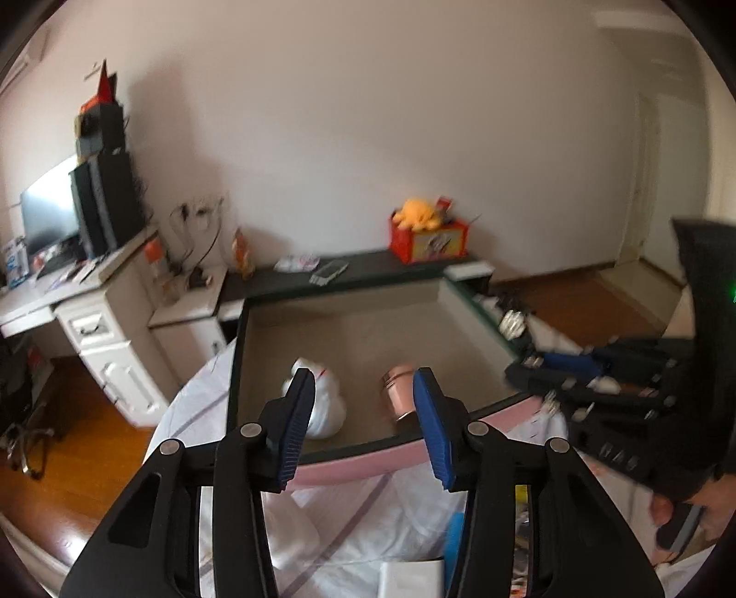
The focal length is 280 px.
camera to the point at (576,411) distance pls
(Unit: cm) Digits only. 9.5
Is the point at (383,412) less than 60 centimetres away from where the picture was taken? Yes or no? yes
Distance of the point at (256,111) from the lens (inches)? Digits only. 35.7
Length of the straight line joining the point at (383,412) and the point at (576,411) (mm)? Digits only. 188
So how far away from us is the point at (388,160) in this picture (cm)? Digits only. 117.1
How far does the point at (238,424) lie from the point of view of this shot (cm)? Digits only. 20.3
